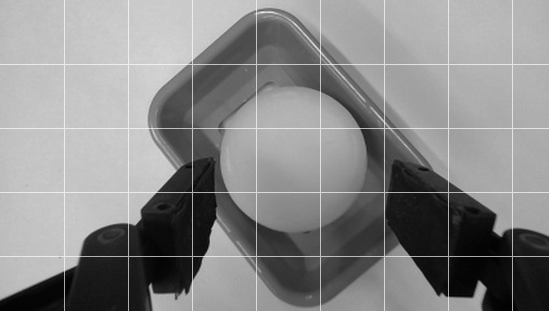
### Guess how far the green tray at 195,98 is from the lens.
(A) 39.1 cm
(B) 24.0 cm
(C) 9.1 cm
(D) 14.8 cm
(D)

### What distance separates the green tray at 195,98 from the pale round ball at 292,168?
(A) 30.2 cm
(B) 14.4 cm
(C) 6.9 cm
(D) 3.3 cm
(C)

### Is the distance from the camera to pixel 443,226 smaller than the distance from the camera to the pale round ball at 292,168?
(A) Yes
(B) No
(A)

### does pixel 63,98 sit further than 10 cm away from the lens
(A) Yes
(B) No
(A)

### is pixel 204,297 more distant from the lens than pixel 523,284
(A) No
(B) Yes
(B)

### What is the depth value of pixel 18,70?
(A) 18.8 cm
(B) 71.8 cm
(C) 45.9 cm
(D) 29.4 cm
(A)

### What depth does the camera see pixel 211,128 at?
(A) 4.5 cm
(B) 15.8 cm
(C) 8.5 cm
(B)

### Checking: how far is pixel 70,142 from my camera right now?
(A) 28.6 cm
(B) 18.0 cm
(B)

